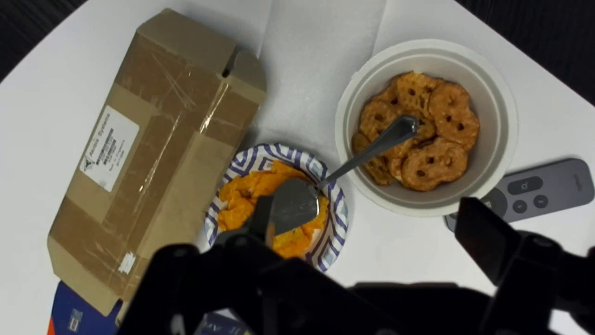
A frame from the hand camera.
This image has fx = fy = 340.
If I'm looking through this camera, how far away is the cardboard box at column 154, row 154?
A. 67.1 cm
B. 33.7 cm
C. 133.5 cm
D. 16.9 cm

B

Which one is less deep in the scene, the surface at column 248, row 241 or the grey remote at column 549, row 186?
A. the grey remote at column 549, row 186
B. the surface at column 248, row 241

B

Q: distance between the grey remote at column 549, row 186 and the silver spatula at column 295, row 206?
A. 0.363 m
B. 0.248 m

B

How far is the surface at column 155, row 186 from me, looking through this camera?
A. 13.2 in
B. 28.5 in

A

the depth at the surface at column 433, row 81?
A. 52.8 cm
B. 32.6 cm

B

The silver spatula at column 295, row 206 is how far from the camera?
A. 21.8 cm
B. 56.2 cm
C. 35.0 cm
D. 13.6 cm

C

